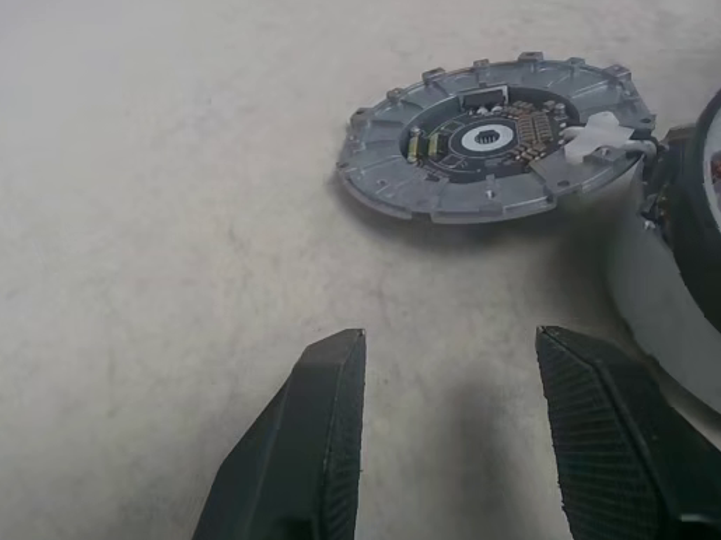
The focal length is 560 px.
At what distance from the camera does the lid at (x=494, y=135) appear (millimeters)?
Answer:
150 millimeters.
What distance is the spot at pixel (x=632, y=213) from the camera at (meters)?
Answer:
0.116 meters.
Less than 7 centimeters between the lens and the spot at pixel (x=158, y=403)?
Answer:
No.
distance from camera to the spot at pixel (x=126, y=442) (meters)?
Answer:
0.111 meters.
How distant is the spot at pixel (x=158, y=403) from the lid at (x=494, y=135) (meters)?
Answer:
0.108 meters.
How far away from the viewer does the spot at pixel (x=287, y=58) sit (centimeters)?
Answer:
22.0 centimeters.
